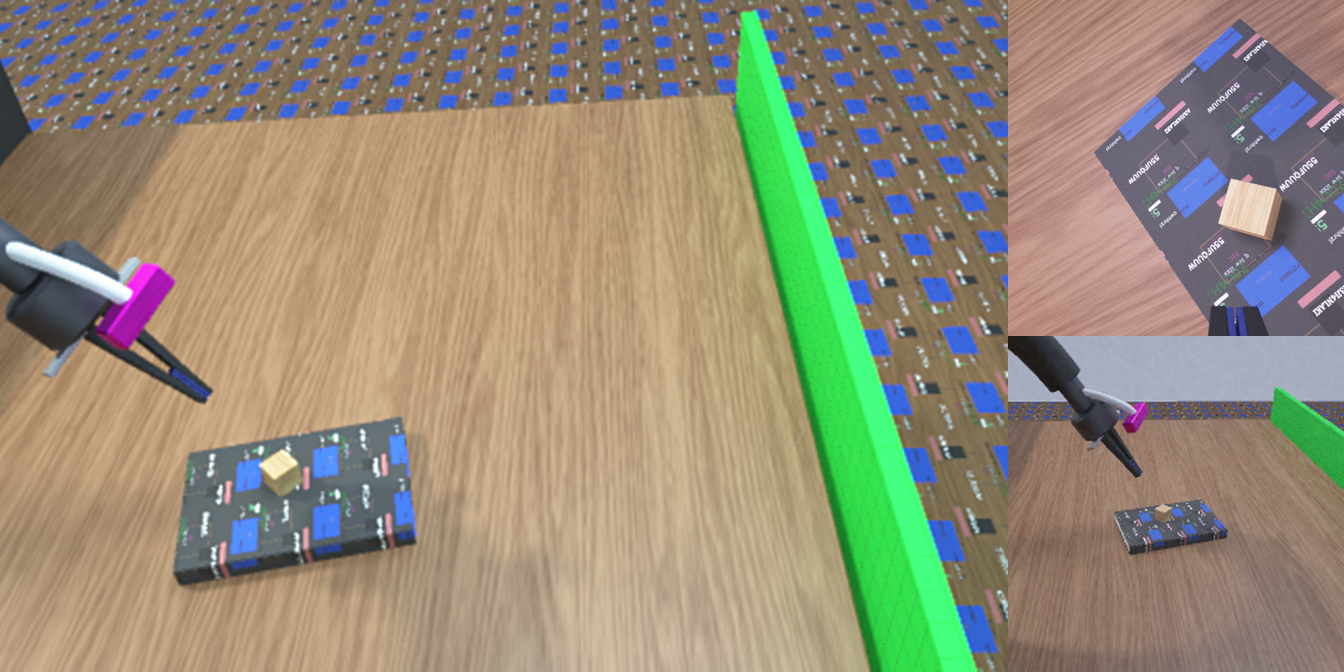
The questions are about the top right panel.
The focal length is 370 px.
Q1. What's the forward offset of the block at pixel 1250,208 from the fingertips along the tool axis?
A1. In the gripper's forward direction, the gap from the tips to the block at pixel 1250,208 measures 9.1 centimetres.

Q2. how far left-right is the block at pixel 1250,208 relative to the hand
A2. The TCP must translate sideways to align with the block at pixel 1250,208, by 1.7 centimetres to the right.

